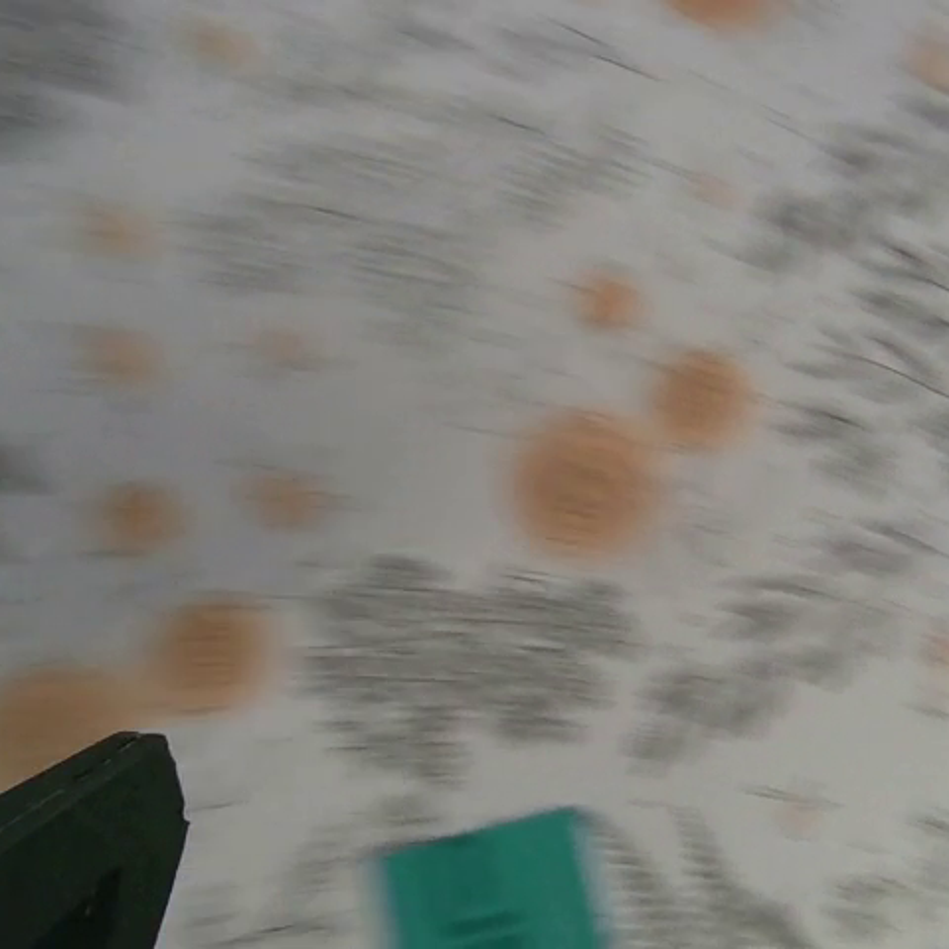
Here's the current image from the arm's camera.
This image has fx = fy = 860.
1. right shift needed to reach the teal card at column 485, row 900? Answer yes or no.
No
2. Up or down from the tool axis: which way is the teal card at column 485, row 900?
Move the gripper down.
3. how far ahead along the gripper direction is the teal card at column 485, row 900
About 0.075 m, forward only.
